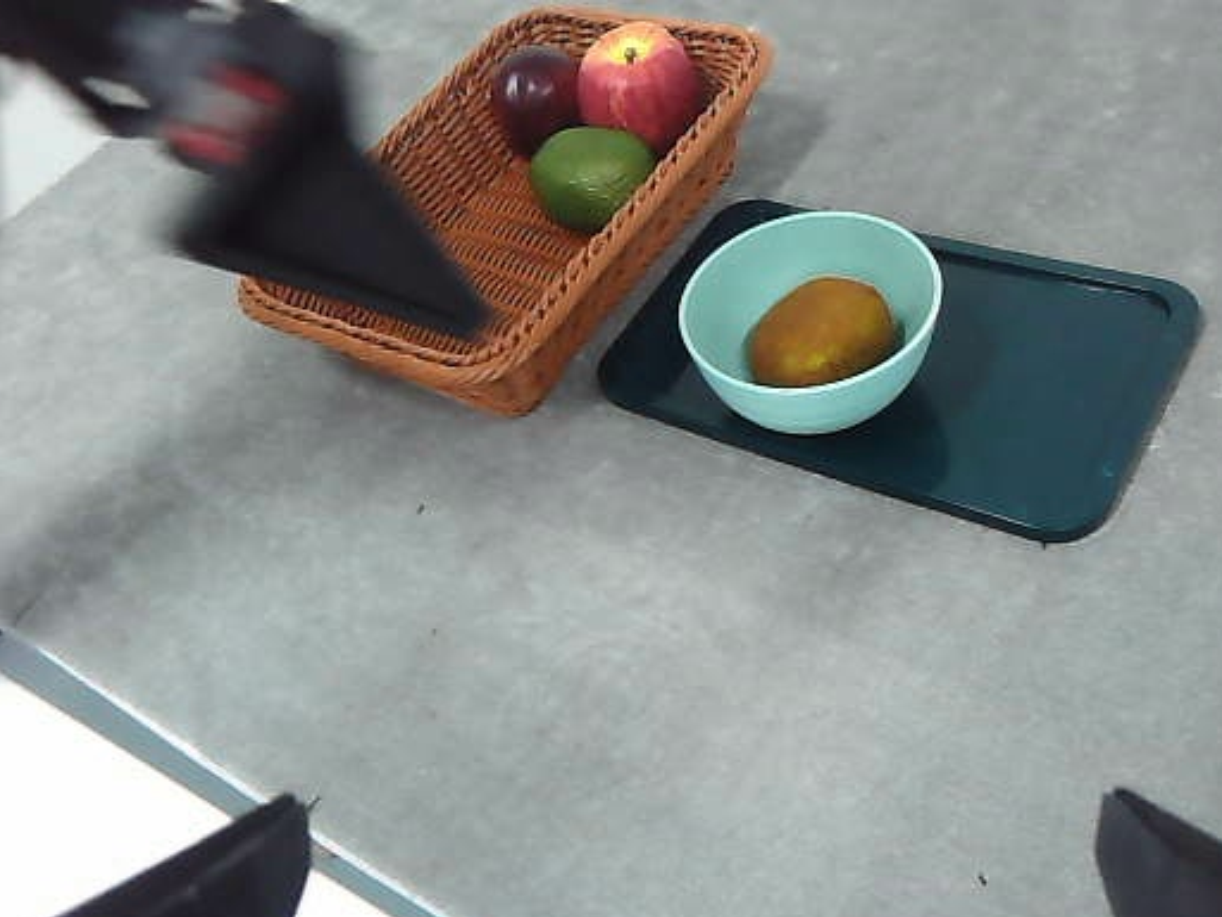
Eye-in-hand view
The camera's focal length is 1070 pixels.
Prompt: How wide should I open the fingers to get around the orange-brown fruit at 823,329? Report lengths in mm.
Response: 70 mm

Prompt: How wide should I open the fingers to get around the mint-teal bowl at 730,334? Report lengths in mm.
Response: 119 mm

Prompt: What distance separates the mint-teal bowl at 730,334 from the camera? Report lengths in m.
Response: 0.53 m

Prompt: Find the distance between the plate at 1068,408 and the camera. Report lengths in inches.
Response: 19 in

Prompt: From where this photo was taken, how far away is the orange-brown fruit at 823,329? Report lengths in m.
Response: 0.49 m

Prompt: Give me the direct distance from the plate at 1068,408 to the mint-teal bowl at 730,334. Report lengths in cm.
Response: 16 cm

